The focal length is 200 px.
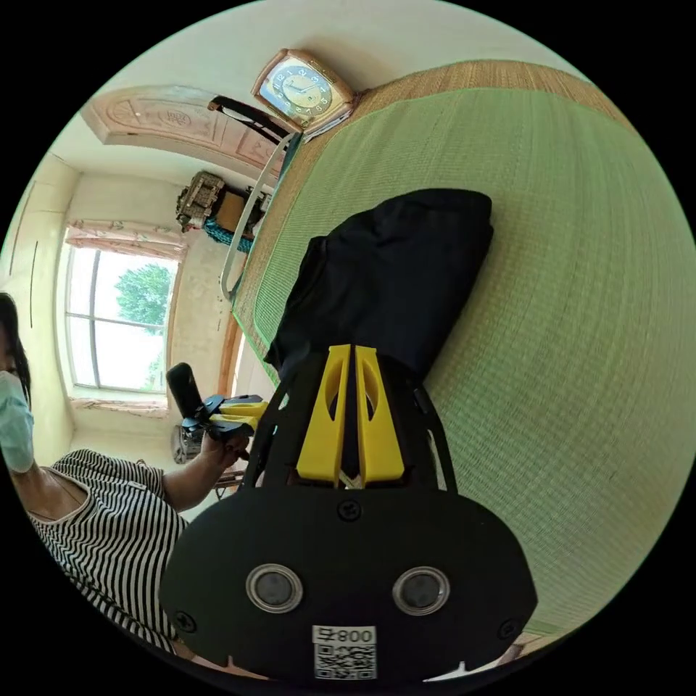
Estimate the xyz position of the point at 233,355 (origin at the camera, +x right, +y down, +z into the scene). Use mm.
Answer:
(-1911, -9, 3177)

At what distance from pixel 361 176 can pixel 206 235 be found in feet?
9.660

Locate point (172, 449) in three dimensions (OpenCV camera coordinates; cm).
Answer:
(-323.5, 176.1, 271.9)

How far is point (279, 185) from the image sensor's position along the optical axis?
0.736 meters

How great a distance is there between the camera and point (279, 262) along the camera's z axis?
55.9cm

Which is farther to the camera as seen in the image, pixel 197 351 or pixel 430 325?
pixel 197 351

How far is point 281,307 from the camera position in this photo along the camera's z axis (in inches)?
20.22

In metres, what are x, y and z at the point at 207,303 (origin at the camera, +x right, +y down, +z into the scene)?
(-2.109, -0.809, 2.631)

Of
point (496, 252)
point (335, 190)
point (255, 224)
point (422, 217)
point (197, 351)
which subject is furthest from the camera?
point (197, 351)

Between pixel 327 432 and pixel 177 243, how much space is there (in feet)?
10.672

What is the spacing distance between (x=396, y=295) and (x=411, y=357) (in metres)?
0.084

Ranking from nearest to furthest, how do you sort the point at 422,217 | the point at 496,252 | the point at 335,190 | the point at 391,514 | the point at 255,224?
the point at 391,514 → the point at 496,252 → the point at 422,217 → the point at 335,190 → the point at 255,224

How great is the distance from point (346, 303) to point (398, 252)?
11.1 centimetres

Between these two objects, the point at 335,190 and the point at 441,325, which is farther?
the point at 335,190

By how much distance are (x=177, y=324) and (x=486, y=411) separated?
11.811 feet

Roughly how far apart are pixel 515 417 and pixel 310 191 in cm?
71.3

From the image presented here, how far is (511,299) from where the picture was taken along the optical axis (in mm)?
156

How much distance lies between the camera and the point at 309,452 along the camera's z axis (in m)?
0.065

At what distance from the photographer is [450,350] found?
0.201 m

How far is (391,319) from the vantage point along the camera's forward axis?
25.2cm

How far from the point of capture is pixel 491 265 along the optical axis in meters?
0.170

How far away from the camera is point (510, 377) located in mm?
154

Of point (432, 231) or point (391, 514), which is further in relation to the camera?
point (432, 231)
